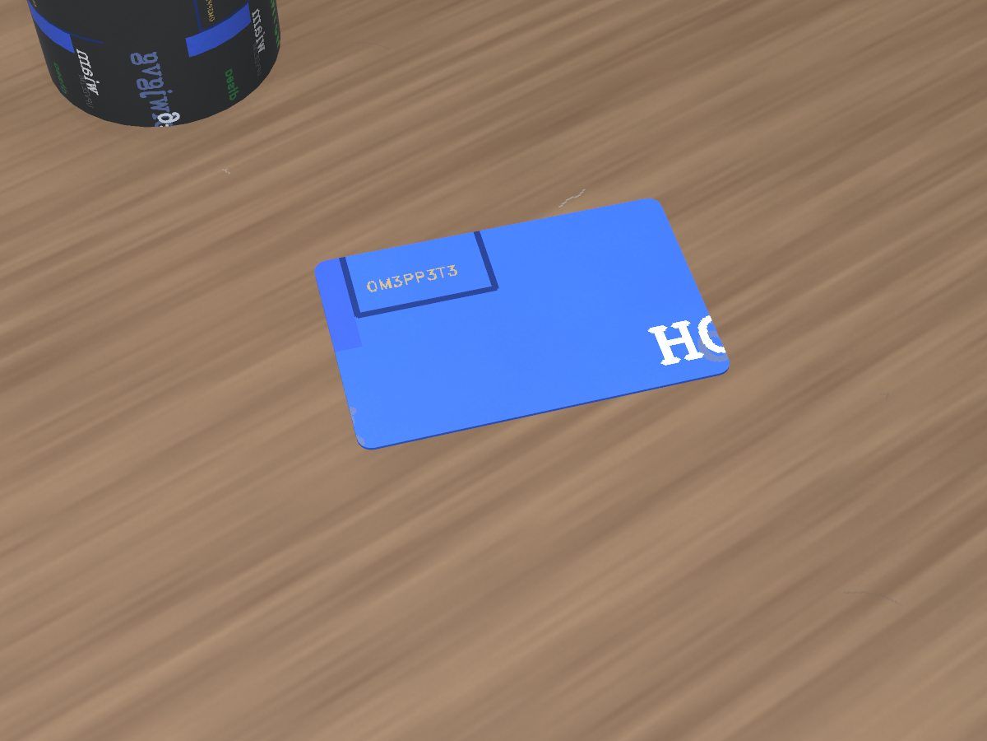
Question: Compute the depth of the card in camera coordinates.
Answer: About 0.34 m.

Question: Guess the length of the card.
Answer: Around 0.09 m long.

